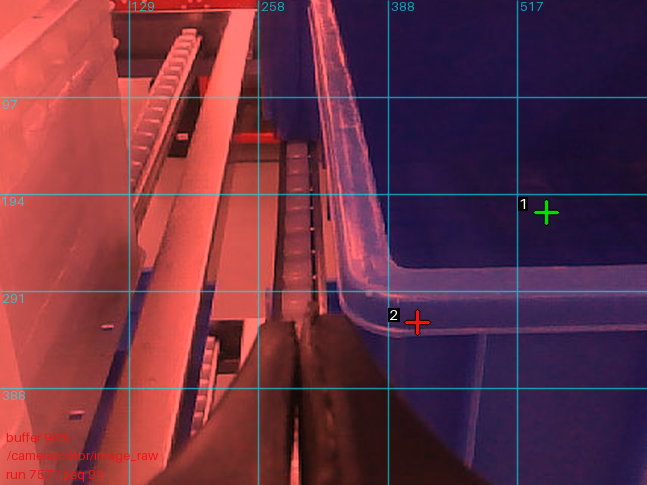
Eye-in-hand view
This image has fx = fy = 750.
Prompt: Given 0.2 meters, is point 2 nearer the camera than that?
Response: no

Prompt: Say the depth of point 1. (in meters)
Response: 0.632 meters

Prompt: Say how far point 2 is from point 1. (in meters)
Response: 0.423 meters

